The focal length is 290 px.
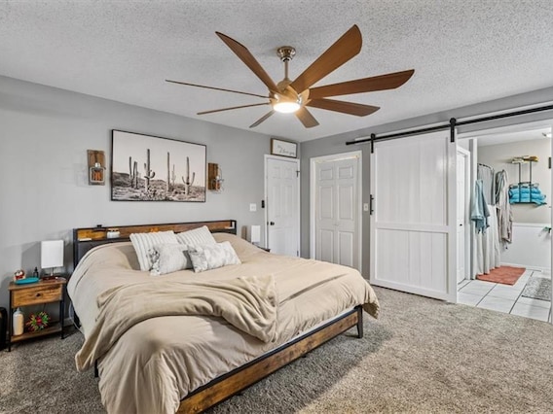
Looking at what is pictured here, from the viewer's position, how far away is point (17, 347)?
257 centimetres

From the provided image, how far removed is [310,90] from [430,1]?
89 cm

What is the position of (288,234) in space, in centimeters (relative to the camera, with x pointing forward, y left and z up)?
(554, -23, -53)

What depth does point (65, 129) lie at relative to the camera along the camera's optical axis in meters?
3.07

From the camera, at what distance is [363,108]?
7.80 ft

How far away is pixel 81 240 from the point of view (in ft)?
10.0

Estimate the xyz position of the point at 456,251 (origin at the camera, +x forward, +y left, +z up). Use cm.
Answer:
(385, -234, -58)

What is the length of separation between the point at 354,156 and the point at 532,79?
7.70 ft

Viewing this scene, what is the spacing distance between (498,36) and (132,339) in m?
3.17

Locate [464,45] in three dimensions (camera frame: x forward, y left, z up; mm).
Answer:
(2327, -1479, 1274)

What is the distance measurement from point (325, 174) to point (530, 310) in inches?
132

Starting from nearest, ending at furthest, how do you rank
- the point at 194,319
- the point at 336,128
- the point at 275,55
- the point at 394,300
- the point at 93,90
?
the point at 194,319
the point at 275,55
the point at 93,90
the point at 394,300
the point at 336,128

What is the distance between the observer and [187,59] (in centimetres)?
247

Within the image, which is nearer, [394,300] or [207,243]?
[207,243]

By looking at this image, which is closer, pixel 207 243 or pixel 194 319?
pixel 194 319

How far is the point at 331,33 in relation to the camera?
6.99 feet

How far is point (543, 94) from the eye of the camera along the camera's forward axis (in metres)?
3.26

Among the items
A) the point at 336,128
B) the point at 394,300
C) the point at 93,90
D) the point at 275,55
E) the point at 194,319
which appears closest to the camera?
the point at 194,319

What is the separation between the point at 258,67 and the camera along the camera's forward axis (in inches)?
72.9

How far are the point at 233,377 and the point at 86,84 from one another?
310cm

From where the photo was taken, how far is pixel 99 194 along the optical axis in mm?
3312

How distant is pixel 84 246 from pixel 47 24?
2038mm
